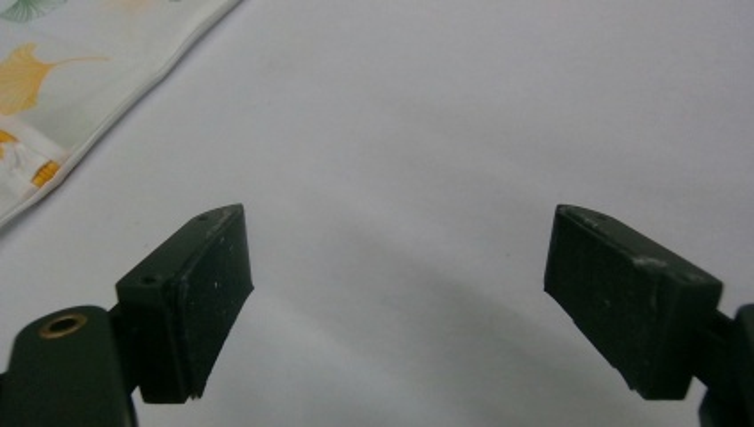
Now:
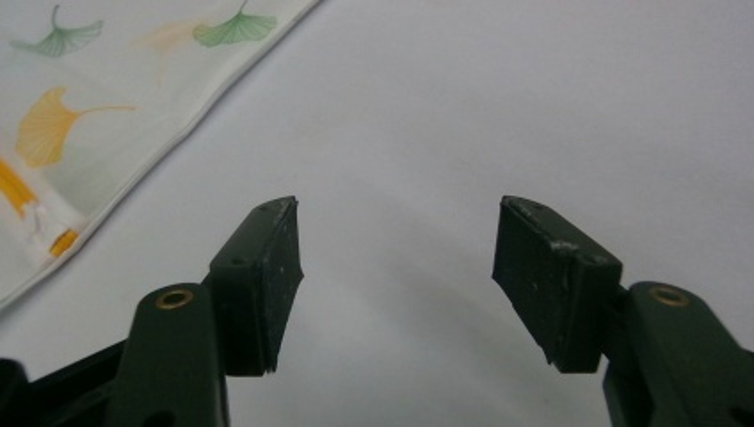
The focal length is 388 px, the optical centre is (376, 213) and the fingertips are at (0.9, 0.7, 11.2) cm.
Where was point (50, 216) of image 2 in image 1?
[30, 150]
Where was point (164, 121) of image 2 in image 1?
[138, 66]
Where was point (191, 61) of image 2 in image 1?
[160, 14]
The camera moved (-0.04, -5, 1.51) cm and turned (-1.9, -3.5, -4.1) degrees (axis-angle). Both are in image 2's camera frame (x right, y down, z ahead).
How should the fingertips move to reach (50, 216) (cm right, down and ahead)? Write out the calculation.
Same point in image 1: (30, 150)
Lens distortion: small
Without the rotation = (30, 150) rotated by (1.9, 3.5, 4.1) degrees = (74, 117)
Parallax in y = 117 - 216 = -99 px
Pixels from centre = 117 - 213 = -96 px
Depth = (focal length × move down - pixels from centre × move ahead) / parallax = (388 × (-5) - (-96) × 1.51) / (-99) = (-1940 - (-144.96)) / (-99) = -1795.04 / (-99) = 18.1 cm
Right of the camera ≈ -15.4 cm
Down from the camera ≈ 0.1 cm
Offset = (right, down, depth) - fingertips = (-15.4, 0.1, 18.1) - (0.9, 0.7, 11.2) = (-16.3, -0.6, 6.9) cm
If I closed now, would that point be between the fingertips? no
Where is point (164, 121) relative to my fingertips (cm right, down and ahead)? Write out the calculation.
Same point in image 1: (138, 66)
Lens distortion: small
Without the rotation = (138, 66) rotated by (1.9, 3.5, 4.1) degrees = (178, 41)
Parallax in y = 41 - 121 = -80 px
Pixels from centre = 41 - 213 = -172 px
Depth = (focal length × move down - pixels from centre × move ahead) / parallax = (388 × (-5) - (-172) × 1.51) / (-80) = (-1940 - (-259.72)) / (-80) = -1680.28 / (-80) = 21.0 cm
Right of the camera = (x - centre x) × depth / focal length = (164 - 376) × 21.0 / 388 = -11.5 cm
Down from the camera = (y - centre y) × depth / focal length = (121 - 213) × 21.0 / 388 = -5.0 cm
Offset = (right, down, depth) - fingertips = (-11.5, -5.0, 21.0) - (0.9, 0.7, 11.2) = (-12.4, -5.7, 9.8) cm
If I closed now, would that point be between the fingertips? no
